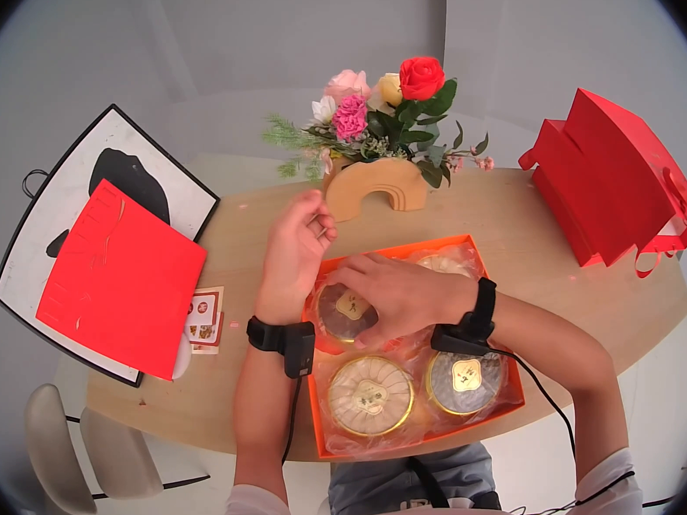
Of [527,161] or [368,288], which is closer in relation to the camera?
[368,288]

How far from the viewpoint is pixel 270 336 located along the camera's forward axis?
0.977 ft

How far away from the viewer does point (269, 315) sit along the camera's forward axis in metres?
0.303

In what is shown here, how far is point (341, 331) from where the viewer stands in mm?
357

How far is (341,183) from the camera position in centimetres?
45.8

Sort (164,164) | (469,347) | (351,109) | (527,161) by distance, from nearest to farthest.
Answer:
(469,347) < (351,109) < (164,164) < (527,161)

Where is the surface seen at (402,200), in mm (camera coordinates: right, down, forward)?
(120, -117, 531)

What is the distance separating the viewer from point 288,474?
4.882 feet

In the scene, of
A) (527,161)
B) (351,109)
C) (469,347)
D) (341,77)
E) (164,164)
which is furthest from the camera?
(527,161)

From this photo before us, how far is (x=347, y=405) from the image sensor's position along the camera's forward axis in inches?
12.06

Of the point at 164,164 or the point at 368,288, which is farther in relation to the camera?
the point at 164,164

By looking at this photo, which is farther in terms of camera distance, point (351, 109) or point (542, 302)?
point (542, 302)

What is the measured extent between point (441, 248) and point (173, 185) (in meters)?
0.572

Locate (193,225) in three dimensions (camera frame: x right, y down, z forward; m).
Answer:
(-0.350, -0.076, 0.554)

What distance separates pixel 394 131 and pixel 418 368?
13.59 inches

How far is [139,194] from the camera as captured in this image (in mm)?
446

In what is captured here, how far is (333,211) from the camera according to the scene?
1.654 feet

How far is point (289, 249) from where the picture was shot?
0.300 metres

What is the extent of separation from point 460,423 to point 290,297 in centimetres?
28.3

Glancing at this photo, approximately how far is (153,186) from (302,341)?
0.487 metres

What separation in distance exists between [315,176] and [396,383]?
1.132 feet

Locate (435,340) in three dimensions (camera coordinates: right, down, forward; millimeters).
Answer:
(110, 99, 296)

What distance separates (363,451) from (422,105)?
44.2 centimetres
